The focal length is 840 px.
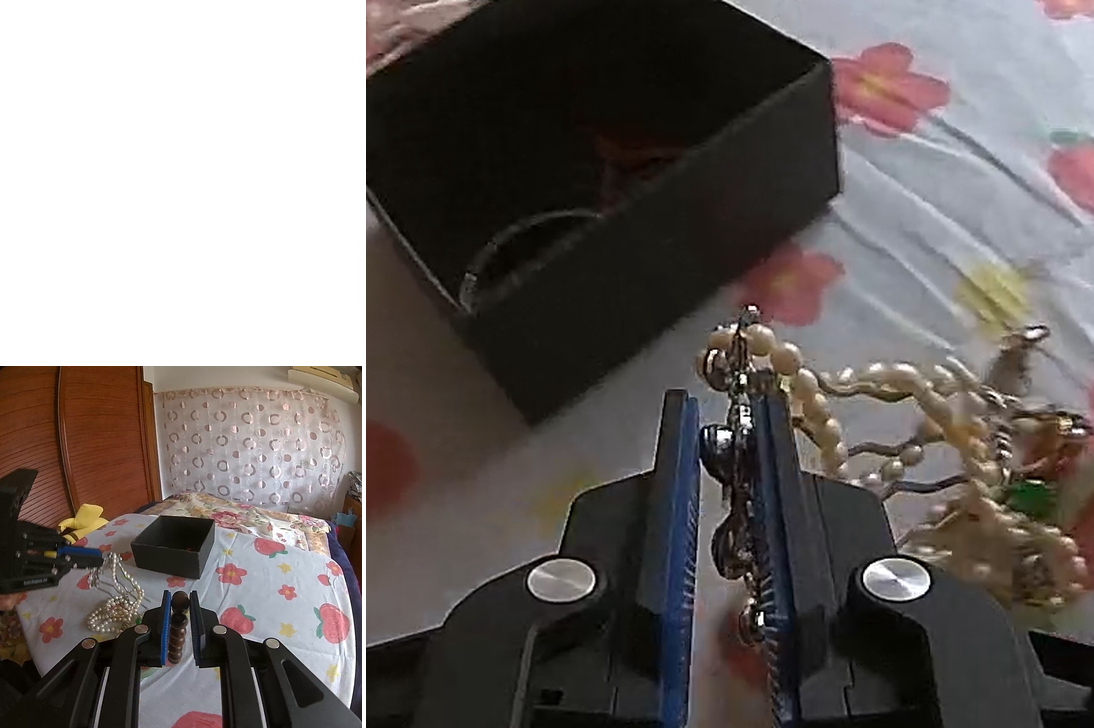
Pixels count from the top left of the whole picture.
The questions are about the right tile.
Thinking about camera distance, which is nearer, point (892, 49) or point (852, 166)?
point (852, 166)

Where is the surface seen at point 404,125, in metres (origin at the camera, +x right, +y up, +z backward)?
(-0.119, 0.083, -0.281)

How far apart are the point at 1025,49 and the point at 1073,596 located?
0.220 m

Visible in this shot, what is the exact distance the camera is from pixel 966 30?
12.53 inches

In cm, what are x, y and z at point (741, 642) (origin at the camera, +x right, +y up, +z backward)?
(0.3, -6.9, -19.9)

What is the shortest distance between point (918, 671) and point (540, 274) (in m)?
0.153

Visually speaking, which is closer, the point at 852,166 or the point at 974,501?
the point at 974,501

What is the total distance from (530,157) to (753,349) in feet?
0.685

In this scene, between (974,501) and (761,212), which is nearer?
(974,501)

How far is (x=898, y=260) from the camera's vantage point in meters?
0.258

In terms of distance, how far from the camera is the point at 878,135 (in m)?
0.291

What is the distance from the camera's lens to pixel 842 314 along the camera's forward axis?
0.820 feet

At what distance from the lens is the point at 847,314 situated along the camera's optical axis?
250mm

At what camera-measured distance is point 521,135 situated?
311 millimetres

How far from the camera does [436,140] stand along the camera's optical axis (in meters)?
0.292

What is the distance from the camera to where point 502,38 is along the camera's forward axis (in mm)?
285

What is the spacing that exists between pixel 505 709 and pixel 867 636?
36 millimetres
